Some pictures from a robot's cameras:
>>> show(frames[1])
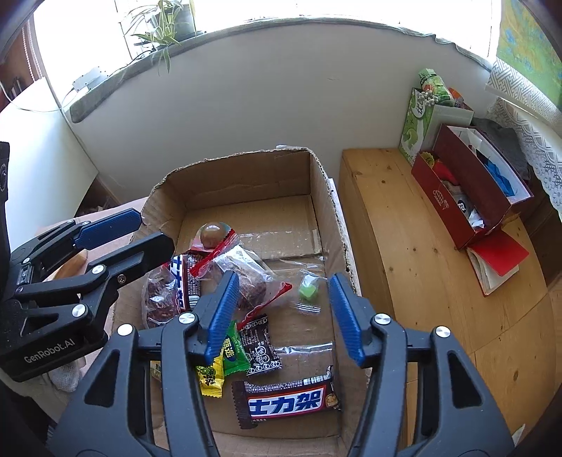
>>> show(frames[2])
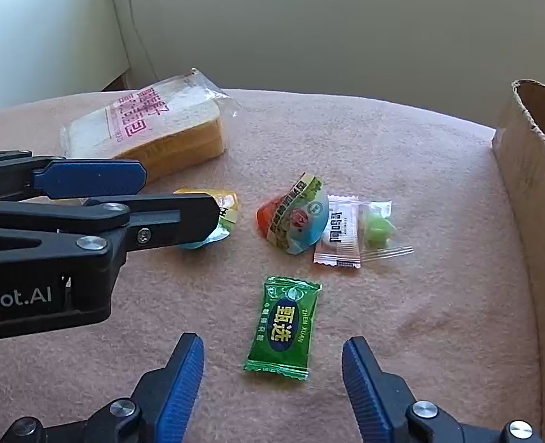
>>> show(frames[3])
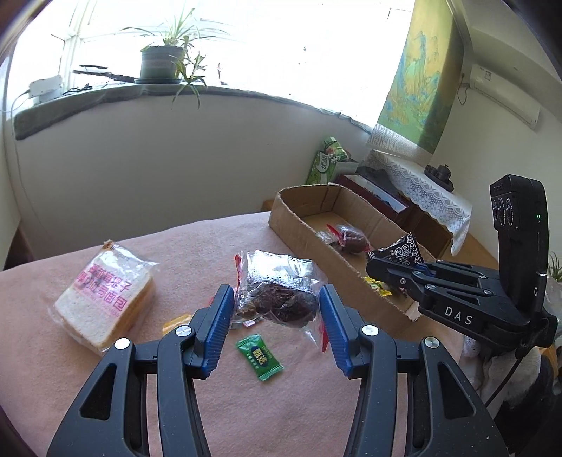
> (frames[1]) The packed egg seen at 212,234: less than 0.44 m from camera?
yes
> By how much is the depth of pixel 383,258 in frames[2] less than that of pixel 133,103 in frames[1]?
0.303 m
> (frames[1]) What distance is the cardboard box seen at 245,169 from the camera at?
0.217 m
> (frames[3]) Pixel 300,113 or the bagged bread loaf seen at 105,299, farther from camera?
pixel 300,113
